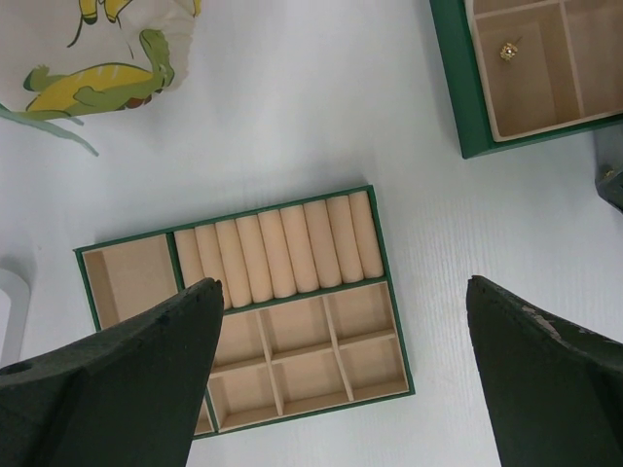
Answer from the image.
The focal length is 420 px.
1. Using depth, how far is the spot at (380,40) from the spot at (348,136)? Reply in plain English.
The estimated distance from the spot at (348,136) to the spot at (380,40) is 0.074 m.
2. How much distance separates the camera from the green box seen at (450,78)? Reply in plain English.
By my estimate, the green box seen at (450,78) is 0.294 m from the camera.
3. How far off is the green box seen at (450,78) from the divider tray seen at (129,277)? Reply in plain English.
The 3D distance between the divider tray seen at (129,277) and the green box seen at (450,78) comes to 0.278 m.
